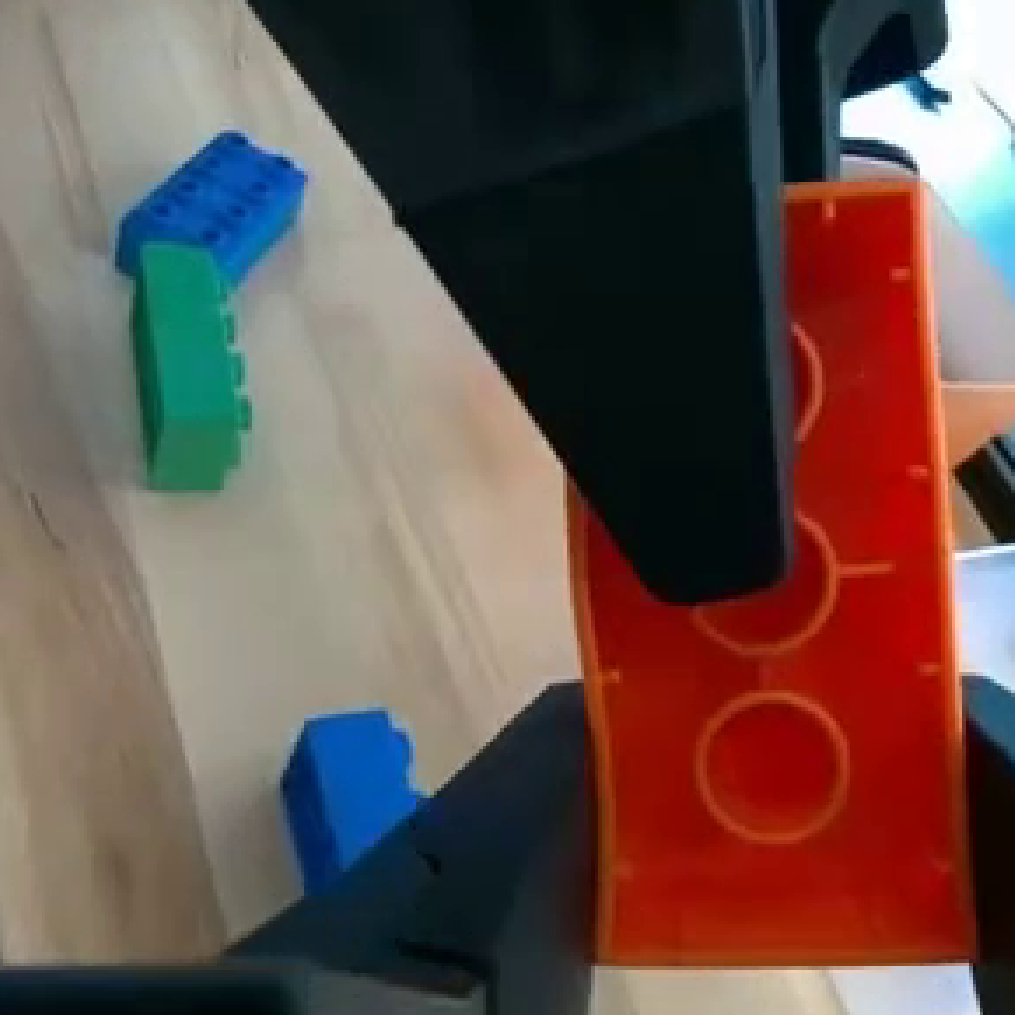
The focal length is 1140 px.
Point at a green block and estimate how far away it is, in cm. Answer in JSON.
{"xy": [187, 323], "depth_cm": 30.5}
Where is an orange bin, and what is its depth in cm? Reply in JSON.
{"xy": [775, 694], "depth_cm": 9.4}
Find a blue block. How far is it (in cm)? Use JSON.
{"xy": [225, 204], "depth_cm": 35.4}
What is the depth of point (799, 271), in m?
0.094
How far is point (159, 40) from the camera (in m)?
0.420
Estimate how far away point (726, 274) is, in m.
0.072
